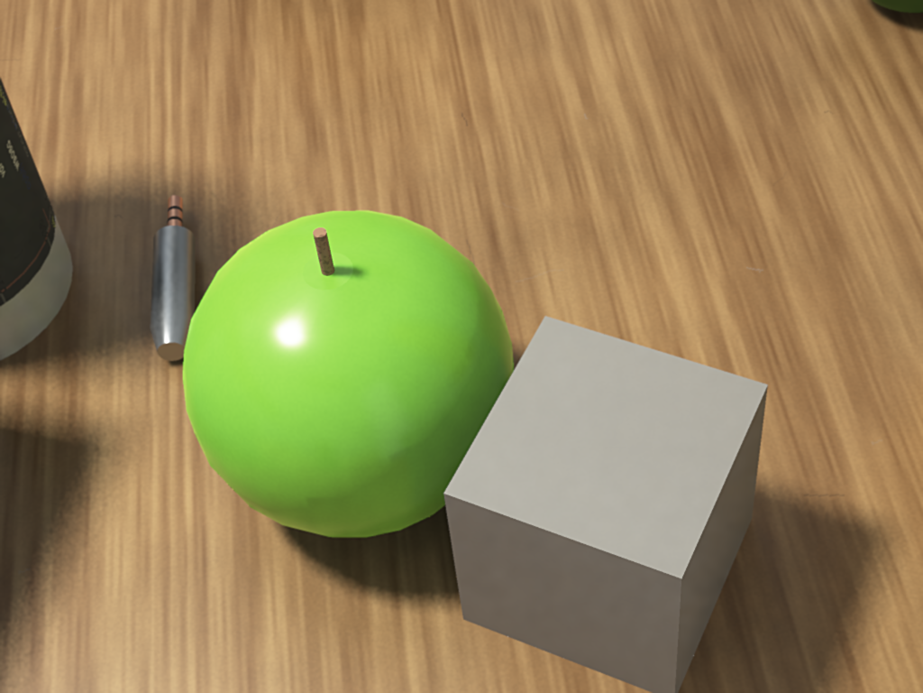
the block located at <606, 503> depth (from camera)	265 mm
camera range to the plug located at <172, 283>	352 mm
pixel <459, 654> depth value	297 mm
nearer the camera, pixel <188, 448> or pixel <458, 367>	pixel <458, 367>
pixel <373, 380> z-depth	274 mm
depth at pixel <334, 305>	278 mm
